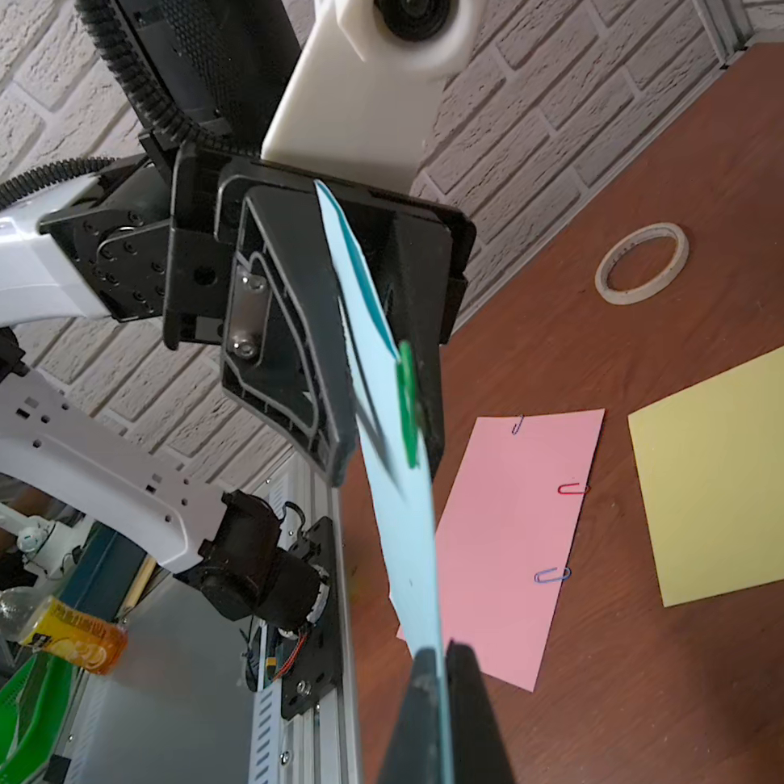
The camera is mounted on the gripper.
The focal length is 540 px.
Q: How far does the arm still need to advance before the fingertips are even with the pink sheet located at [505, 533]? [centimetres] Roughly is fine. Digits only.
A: 29
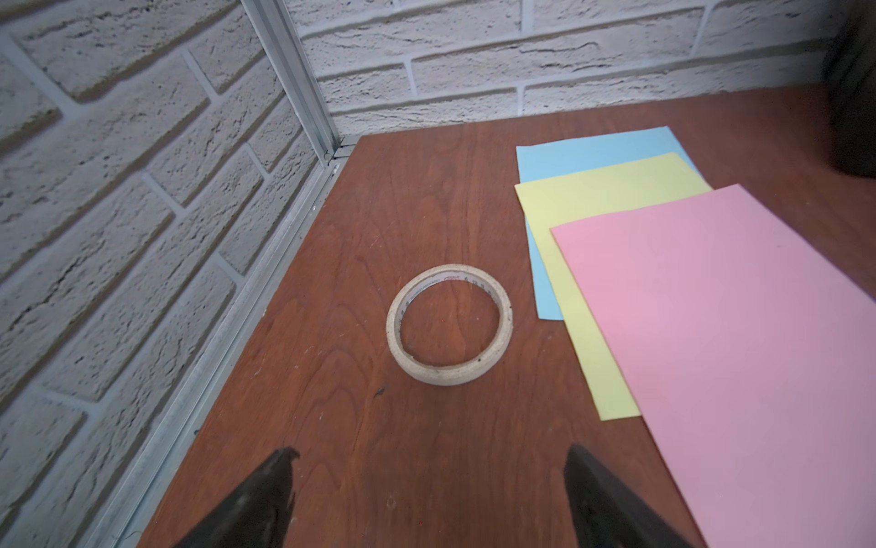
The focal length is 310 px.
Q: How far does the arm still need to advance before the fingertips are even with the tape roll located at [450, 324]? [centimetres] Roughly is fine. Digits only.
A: 13
